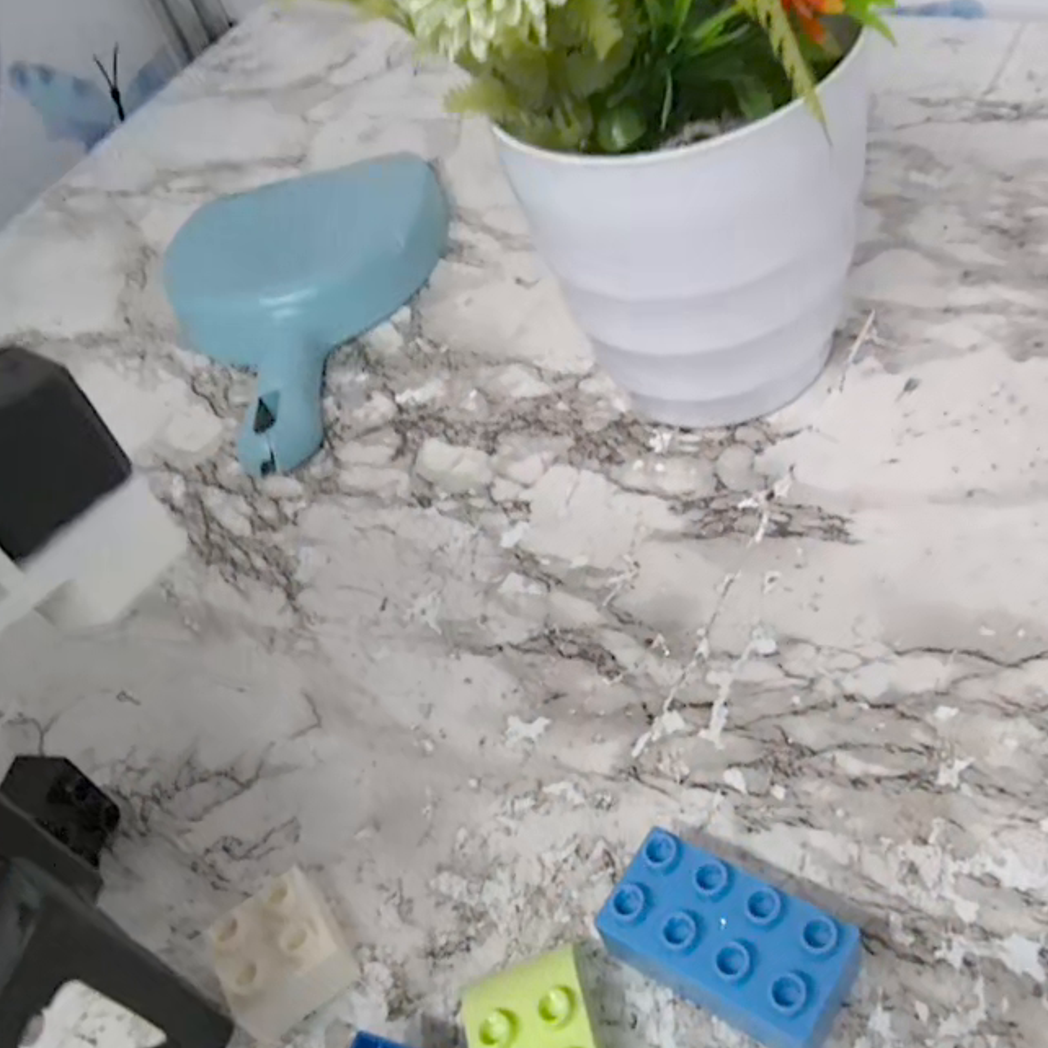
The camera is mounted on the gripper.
straight-line distance the blue brick at (745, 949) to the white square lego brick at (276, 949): 0.136m
the blue brick at (745, 949)_width: 0.032m
the blue brick at (745, 949) depth (from camera): 0.280m
the blue brick at (745, 949) long side: 0.064m
